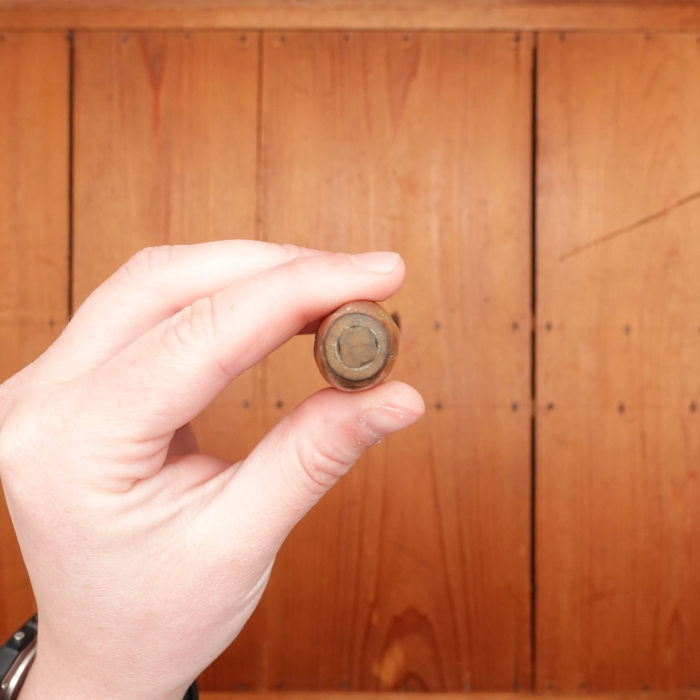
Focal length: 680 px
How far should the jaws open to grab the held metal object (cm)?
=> 2.3 cm
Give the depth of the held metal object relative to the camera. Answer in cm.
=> 16.8 cm
